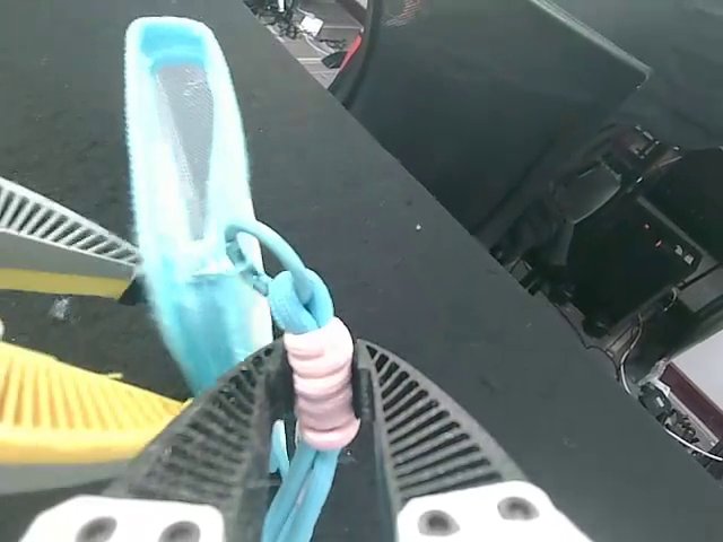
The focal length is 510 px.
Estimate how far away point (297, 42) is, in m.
2.07
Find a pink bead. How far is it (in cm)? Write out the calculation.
Pixel: (321, 388)
Opposite edges: (316, 331), (336, 449)
Size in pixels = sqrt((336 - 316)^2 + (449 - 331)^2) = 120 px
Actual size: about 3.0 cm
Distance = focal length * actual size / size in pixels = 510 * 3.0 / 120 = 12.8 cm
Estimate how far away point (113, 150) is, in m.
0.41
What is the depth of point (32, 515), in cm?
23.9
